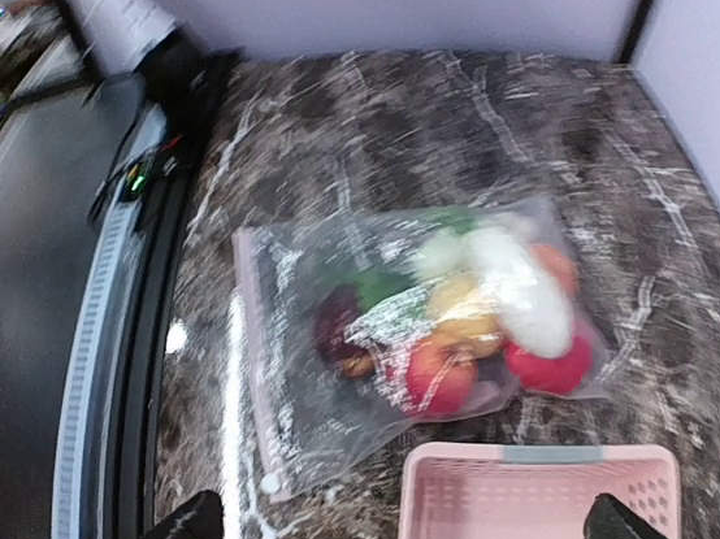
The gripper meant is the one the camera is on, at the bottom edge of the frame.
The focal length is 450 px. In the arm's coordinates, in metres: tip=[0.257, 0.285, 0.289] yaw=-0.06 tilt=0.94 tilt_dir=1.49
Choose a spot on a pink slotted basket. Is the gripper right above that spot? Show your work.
Pink slotted basket: pixel (491, 512)
Spot straight below the gripper: (398, 520)
Error right in the image ≈ 0.080 m
Error up in the image ≈ 0.005 m
Image right, in the arm's axes = (cos(yaw), sin(yaw)) = (cos(-0.06), sin(-0.06)) = (0.998, -0.060)
Image up, in the arm's axes = (-sin(yaw), cos(yaw)) = (0.060, 0.998)
Move = error right * image right + error up * image up = 0.080 * (0.998, -0.060) + 0.005 * (0.060, 0.998) = (0.080, 0.000) m
Goal = tip + move = (0.257, 0.285) + (0.080, 0.000) = (0.337, 0.285) m
Distance to move = sqrt(0.080^2 + 0.000^2) = 0.080 m
Lined up (within 0.02 m)? 0.080 >= 0.02, so no
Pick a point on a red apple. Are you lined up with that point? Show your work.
Red apple: pixel (555, 376)
Spot straight below the gripper: (398, 520)
Error right in the image ≈ 0.129 m
Error up in the image ≈ 0.109 m
Image right, in the arm's axes = (cos(yaw), sin(yaw)) = (cos(-0.06), sin(-0.06)) = (0.998, -0.060)
Image up, in the arm's axes = (-sin(yaw), cos(yaw)) = (0.060, 0.998)
Move = error right * image right + error up * image up = 0.129 * (0.998, -0.060) + 0.109 * (0.060, 0.998) = (0.135, 0.101) m
Goal = tip + move = (0.257, 0.285) + (0.135, 0.101) = (0.392, 0.386) m
Distance to move = sqrt(0.135^2 + 0.101^2) = 0.169 m
Lined up (within 0.02 m)? 0.169 >= 0.02, so no
